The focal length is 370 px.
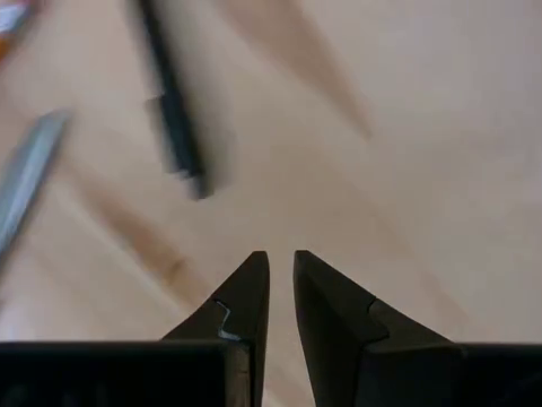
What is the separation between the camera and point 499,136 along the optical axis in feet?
0.44

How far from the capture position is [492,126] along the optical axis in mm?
134

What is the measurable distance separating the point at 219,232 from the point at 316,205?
0.131ft

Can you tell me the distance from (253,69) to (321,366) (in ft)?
0.33

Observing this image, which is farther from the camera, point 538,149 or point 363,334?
point 538,149

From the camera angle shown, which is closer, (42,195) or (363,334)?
(363,334)

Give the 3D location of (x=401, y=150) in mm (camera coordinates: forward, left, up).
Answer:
(137, -48, 19)

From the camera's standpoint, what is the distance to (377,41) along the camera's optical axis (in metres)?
0.13

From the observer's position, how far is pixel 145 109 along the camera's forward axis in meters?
0.14

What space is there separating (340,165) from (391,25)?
51mm

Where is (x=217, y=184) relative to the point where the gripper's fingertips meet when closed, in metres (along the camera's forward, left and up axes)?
(0.032, 0.026, 0.027)

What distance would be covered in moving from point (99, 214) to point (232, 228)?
5.5 centimetres

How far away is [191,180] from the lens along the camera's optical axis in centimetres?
14.2

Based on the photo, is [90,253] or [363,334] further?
[90,253]

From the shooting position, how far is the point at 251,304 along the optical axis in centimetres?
7.0

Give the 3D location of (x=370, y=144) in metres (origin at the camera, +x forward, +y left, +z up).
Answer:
(0.137, -0.037, 0.022)

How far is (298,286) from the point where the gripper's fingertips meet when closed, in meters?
0.02

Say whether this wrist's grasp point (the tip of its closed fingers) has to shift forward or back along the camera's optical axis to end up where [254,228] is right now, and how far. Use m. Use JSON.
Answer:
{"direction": "forward", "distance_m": 0.035}

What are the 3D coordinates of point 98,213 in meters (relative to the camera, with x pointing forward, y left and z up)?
(0.146, 0.071, -0.004)

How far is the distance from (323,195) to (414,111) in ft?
0.14

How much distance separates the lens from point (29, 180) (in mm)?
144

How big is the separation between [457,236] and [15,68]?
0.18m

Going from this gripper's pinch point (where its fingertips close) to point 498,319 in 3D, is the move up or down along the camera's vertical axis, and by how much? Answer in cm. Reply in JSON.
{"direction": "down", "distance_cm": 2.6}

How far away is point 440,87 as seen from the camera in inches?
5.21

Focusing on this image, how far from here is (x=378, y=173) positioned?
13.9 centimetres
